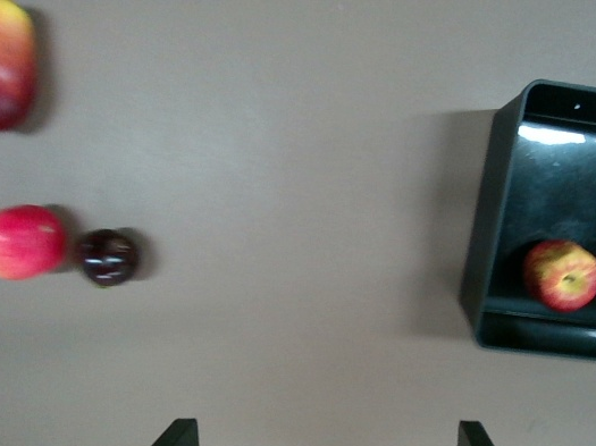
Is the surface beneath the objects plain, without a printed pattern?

Yes, the surface is plain.

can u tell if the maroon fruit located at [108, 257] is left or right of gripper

Left.

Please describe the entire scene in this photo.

The photo shows a plain greyish surface viewed from above, with a red and yellow fruit, a pinkish-red round fruit and a dark, glossy round fruit towards the left. On the right is a dark rectangular tray containing a red and yellow apple. Two dark gripper tips are visible at the bottom edge.

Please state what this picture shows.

The picture shows several fruits and a dark tray on a plain greyish surface, with one of the fruits resting inside the tray.

